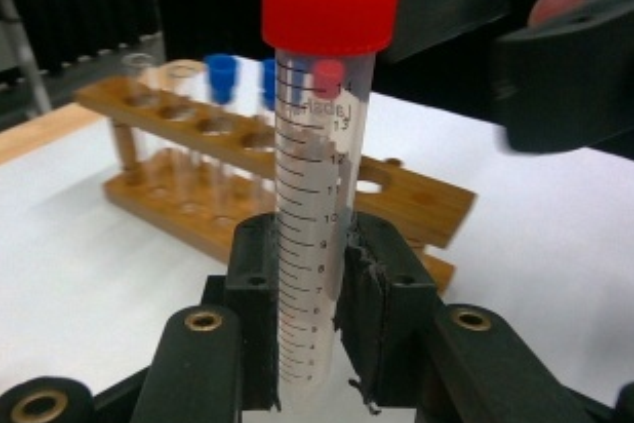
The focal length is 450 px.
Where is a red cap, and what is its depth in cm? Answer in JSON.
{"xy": [319, 21], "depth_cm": 6.1}
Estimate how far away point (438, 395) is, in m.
0.072
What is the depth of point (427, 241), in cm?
18.4
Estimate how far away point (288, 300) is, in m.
0.099
